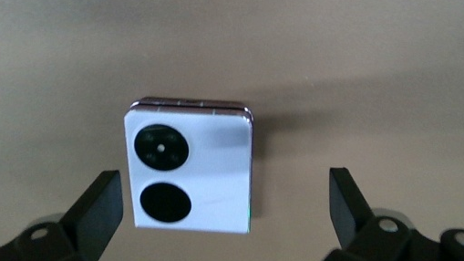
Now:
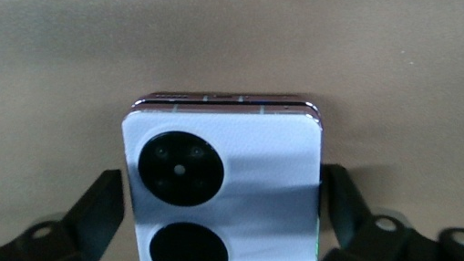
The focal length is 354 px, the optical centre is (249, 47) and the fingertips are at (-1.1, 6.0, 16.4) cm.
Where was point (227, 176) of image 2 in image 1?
[190, 152]
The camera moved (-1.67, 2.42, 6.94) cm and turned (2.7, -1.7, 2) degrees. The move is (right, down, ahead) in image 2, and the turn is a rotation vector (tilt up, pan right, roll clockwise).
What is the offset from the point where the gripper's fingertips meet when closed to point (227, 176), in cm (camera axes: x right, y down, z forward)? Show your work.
In image 1: (190, 152)
Lens distortion: small
Without the rotation = (190, 152) rotated by (-2.7, 1.7, -2) degrees = (204, 172)
Shift in x = 204 − 227 = -23 px
Pixels from centre = 204 − 249 = -45 px
Depth = (focal length × move right − pixels from centre × move ahead) ÷ shift = (354 × (-1.67) − (-45) × 6.94) ÷ (-23) = (-591.18 − (-312.3)) ÷ (-23) = -278.88 ÷ (-23) = 12.1 cm
Right of the camera = (x − centre x) × depth ÷ focal length = (227 − 249) × 12.1 ÷ 354 = -0.8 cm
Down from the camera = (y − centre y) × depth ÷ focal length = (176 − 47) × 12.1 ÷ 354 = 4.4 cm
From the fingertips = (right, down, depth) − fingertips = (-0.8, 4.4, 12.1) − (-1.1, 6.0, 16.4) = (0.3, -1.6, -4.3) cm
If I closed now, would that point be between the fingertips? no
